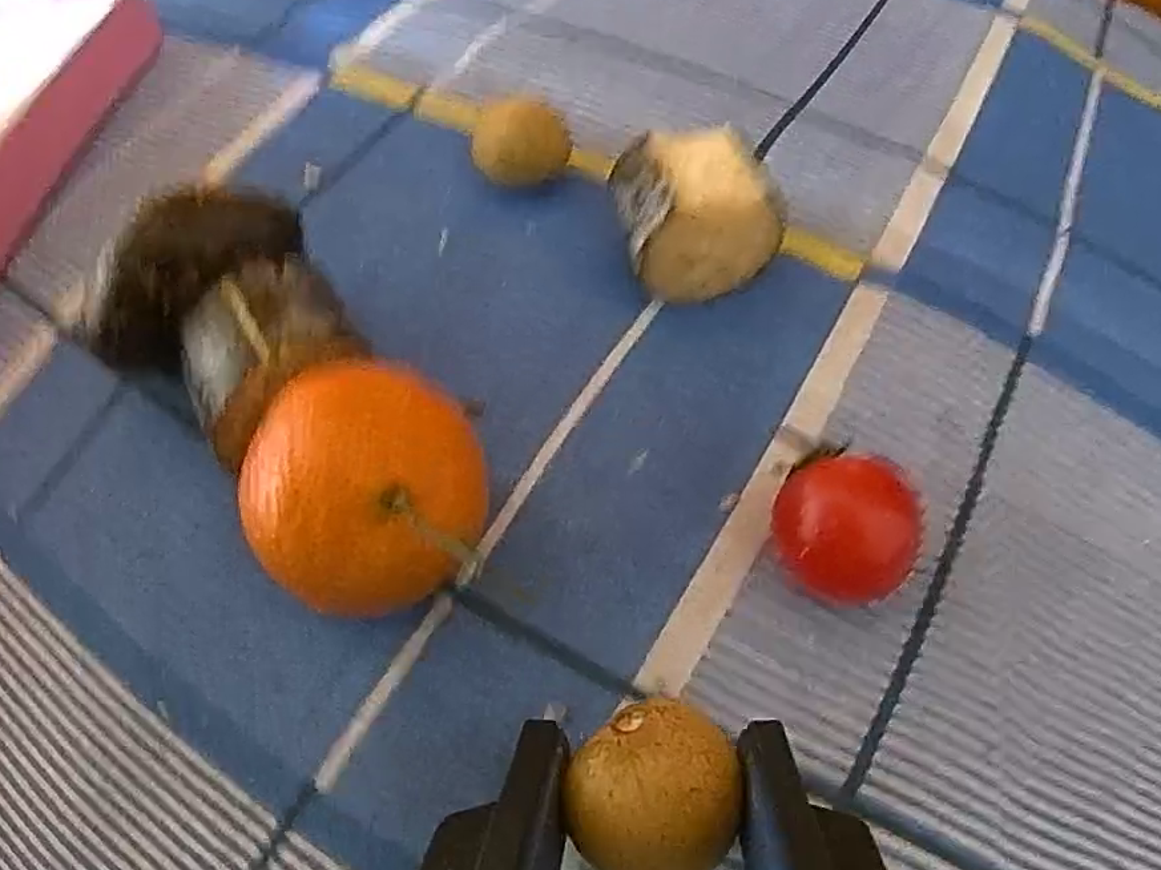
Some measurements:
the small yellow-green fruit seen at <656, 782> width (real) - 26 millimeters
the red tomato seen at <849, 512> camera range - 132 millimeters
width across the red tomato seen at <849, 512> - 25 millimeters
